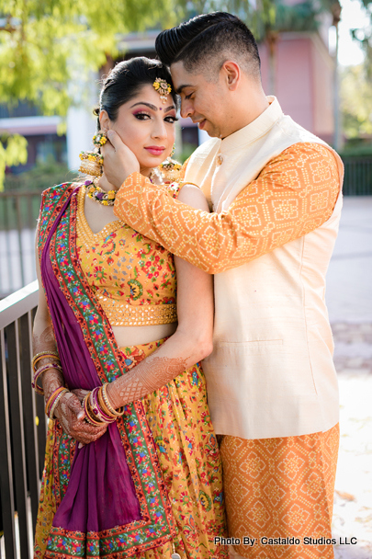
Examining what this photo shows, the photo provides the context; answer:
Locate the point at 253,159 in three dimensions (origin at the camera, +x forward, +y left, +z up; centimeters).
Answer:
(185, -21, 38)

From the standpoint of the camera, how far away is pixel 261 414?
1.84 metres

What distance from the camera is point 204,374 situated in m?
1.99

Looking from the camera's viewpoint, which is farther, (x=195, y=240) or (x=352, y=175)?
(x=352, y=175)

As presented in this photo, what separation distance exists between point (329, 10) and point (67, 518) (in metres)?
24.5

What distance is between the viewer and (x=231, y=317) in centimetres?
182

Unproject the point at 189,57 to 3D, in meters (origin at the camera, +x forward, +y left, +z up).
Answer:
(1.92, -0.01, 0.72)

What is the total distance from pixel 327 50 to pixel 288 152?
34616mm

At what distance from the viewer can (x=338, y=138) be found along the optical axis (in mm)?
23828

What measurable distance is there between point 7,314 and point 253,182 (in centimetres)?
114

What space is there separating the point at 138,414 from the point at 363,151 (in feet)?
68.0

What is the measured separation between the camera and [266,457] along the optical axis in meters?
1.88

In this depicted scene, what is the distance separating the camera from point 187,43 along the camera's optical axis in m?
1.92

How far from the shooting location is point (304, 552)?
1.83 metres

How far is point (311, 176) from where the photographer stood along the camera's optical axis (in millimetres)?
1746

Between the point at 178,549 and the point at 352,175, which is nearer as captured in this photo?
the point at 178,549

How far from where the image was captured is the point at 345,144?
85.3 feet

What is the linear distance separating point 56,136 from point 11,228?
9814 millimetres

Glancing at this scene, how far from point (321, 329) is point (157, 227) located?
2.12 ft

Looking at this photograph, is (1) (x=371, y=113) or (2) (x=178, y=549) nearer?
(2) (x=178, y=549)

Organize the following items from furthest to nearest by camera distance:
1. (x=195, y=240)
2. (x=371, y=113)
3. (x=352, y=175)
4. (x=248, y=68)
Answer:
(x=371, y=113) > (x=352, y=175) > (x=248, y=68) > (x=195, y=240)

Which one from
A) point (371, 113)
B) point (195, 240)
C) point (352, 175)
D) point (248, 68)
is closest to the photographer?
point (195, 240)

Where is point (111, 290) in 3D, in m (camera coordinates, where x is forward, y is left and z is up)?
(1.87, 0.24, -0.04)
